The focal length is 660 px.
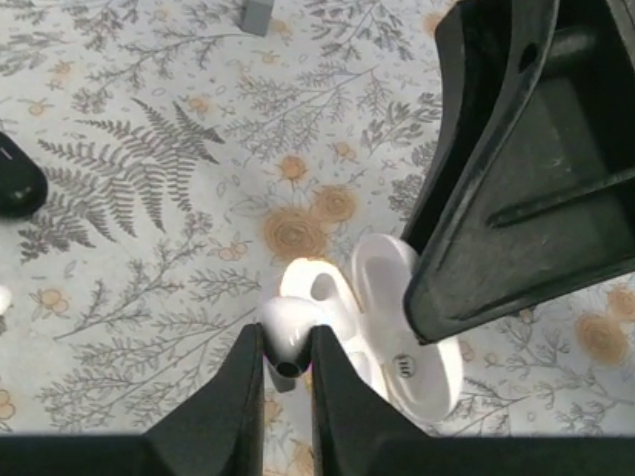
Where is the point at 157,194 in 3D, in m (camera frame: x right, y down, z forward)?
(-0.102, -0.028, 0.419)

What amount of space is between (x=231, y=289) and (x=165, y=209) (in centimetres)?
6.8

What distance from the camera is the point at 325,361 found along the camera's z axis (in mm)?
119

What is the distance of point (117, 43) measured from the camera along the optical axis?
0.481m

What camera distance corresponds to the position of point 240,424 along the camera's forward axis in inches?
3.47

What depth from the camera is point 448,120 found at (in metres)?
0.221

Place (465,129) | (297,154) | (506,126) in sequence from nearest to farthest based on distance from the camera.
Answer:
(506,126) → (465,129) → (297,154)

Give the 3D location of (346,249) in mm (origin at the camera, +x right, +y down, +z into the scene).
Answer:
(19, 8, 436)

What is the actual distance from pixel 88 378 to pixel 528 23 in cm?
27.5

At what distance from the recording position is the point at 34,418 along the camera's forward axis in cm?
32.6

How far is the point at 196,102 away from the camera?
471 millimetres

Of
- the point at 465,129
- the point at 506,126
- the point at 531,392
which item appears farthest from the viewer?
the point at 531,392

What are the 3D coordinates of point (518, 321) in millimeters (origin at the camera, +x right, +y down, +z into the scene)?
(134, 56, 442)

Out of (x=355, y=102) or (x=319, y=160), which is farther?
(x=355, y=102)

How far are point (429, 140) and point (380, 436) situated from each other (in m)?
0.449

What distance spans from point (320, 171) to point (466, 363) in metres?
0.164

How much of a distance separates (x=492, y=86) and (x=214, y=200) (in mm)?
246

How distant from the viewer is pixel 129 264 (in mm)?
387

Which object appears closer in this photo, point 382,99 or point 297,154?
point 297,154

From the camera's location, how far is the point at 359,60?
1.784ft

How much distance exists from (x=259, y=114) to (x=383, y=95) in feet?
0.357

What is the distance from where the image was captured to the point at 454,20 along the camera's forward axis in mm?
227

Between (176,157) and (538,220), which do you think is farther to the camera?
(176,157)
